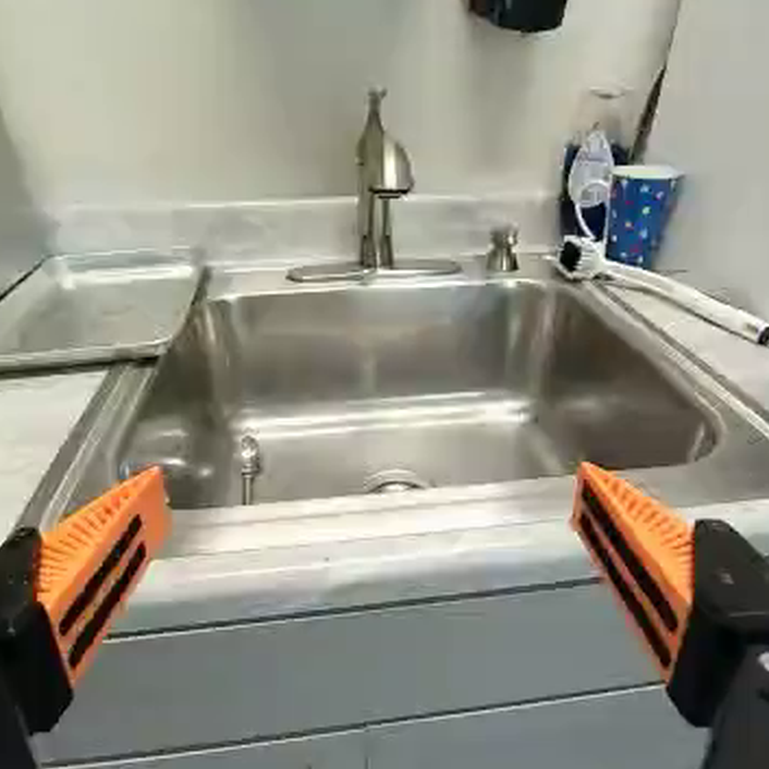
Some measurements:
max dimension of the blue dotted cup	128 millimetres.
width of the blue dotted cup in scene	78 millimetres.
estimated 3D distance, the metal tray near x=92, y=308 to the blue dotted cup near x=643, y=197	753 millimetres.
